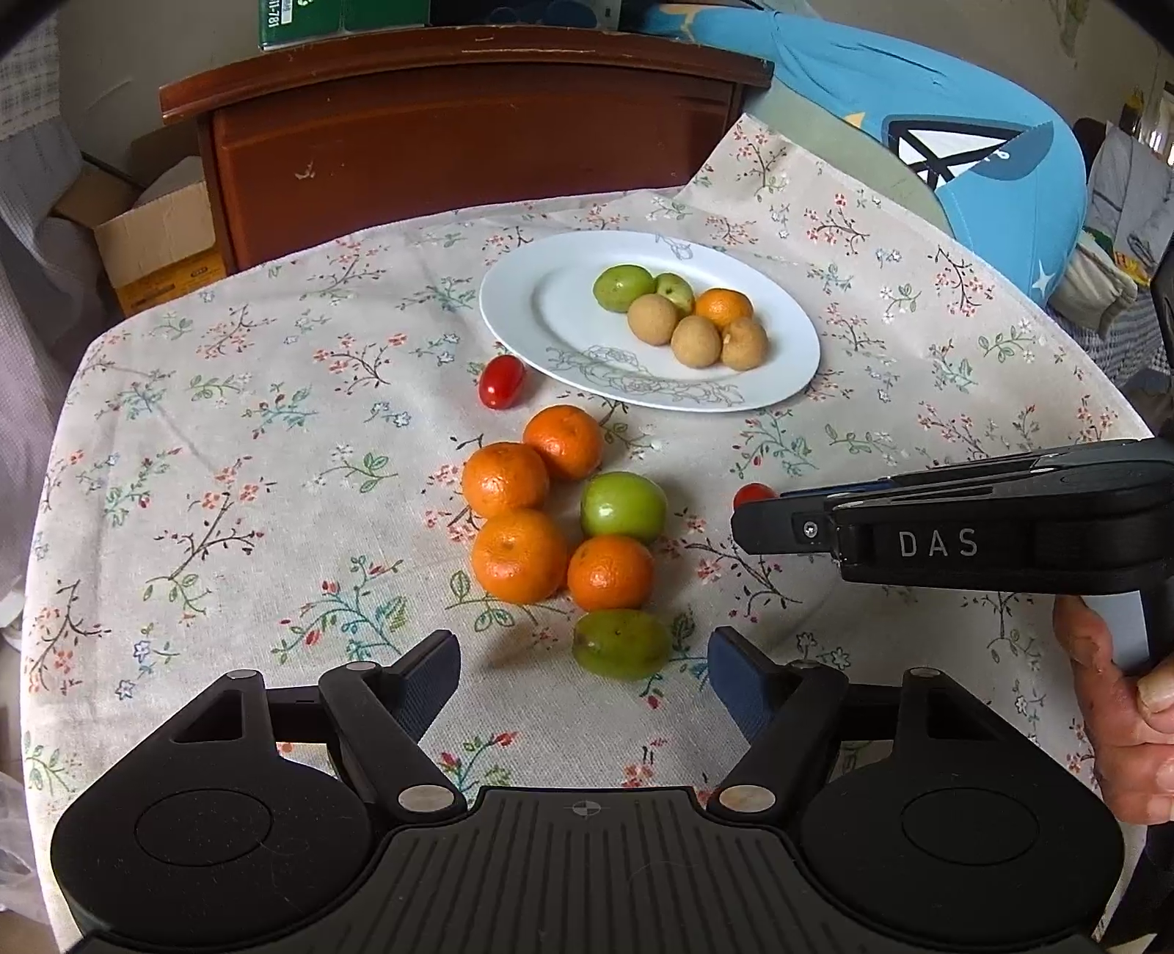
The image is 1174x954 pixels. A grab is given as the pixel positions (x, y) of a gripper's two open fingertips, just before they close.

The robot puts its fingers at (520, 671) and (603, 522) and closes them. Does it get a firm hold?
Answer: Yes

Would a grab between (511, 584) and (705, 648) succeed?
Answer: No

